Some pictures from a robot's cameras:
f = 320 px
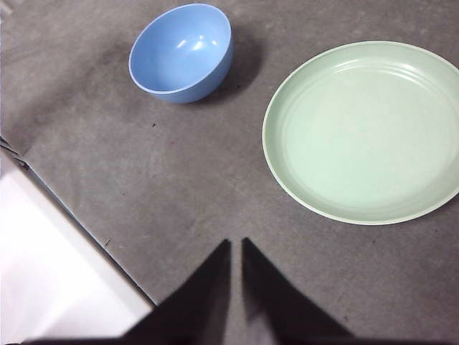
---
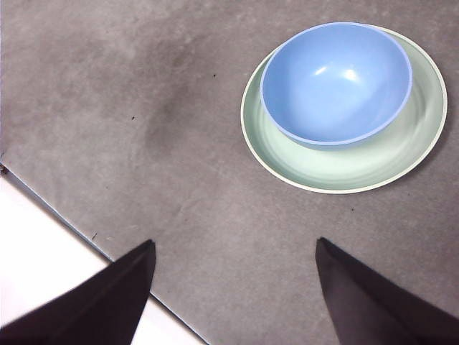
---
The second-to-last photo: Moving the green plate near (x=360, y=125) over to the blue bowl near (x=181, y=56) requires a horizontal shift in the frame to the left.
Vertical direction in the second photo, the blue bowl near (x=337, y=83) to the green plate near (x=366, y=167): down.
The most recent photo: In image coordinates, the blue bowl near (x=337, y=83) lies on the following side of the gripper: right.
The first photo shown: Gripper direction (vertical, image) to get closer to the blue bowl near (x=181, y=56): up.
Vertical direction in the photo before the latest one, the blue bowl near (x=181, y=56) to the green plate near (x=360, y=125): down.
